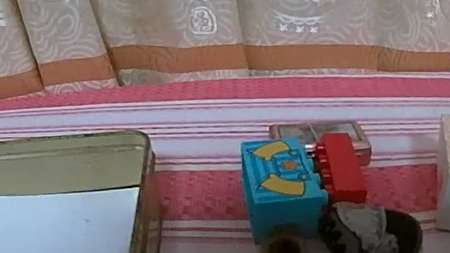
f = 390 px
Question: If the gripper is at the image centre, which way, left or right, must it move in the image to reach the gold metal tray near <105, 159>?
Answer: left

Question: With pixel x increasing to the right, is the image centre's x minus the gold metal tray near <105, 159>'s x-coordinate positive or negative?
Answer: positive

